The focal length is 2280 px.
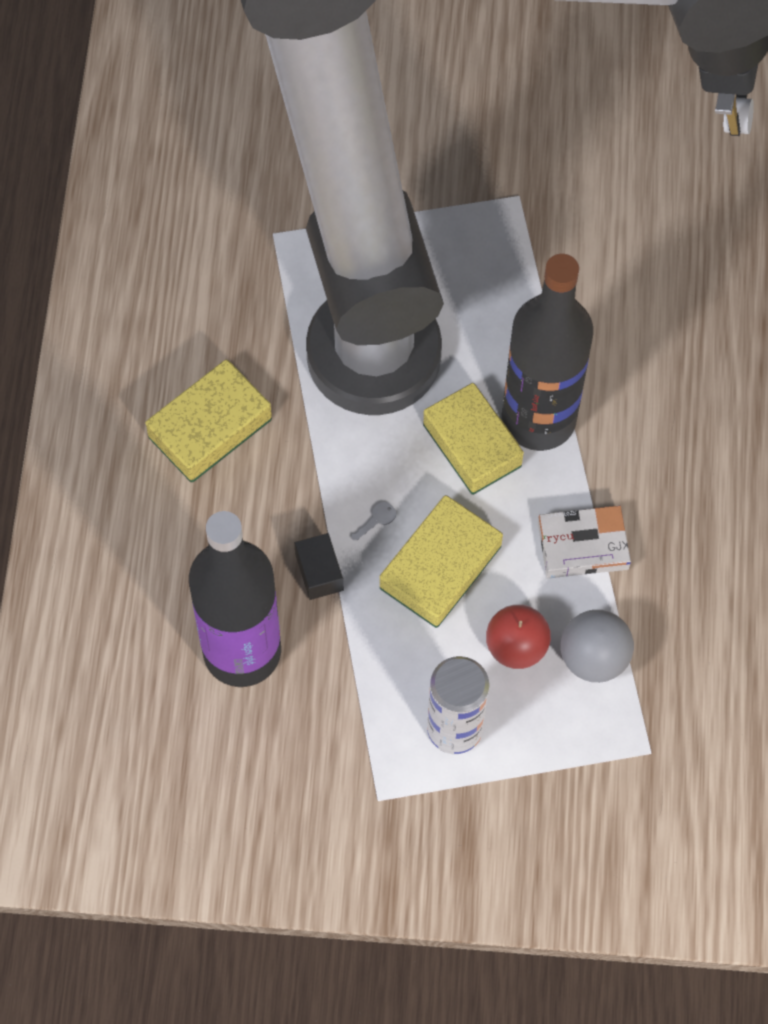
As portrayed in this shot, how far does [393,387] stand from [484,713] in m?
0.367

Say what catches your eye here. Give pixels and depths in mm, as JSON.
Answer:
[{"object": "bottle", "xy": [548, 360], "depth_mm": 2108}]

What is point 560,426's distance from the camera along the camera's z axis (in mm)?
2239

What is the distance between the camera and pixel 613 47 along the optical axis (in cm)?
247.7

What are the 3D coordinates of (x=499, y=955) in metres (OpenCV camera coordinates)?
(0.151, 0.578, 2.977)

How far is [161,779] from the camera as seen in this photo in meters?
2.147

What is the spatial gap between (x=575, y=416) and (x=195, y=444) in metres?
0.375

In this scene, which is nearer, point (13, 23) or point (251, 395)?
point (251, 395)

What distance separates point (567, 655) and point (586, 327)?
1.010ft

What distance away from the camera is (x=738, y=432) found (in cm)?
229.4

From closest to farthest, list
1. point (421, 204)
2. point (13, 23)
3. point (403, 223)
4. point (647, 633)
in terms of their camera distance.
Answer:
point (403, 223), point (647, 633), point (421, 204), point (13, 23)

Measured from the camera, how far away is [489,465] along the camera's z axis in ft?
7.340

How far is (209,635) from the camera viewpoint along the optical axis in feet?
6.804

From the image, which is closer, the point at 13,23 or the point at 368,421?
the point at 368,421

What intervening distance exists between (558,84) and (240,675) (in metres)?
0.758

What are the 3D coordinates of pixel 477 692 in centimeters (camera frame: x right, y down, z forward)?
(8.3, 16.1, 203.9)

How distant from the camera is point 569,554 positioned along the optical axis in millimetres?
2214

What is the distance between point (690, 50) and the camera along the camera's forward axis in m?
1.964
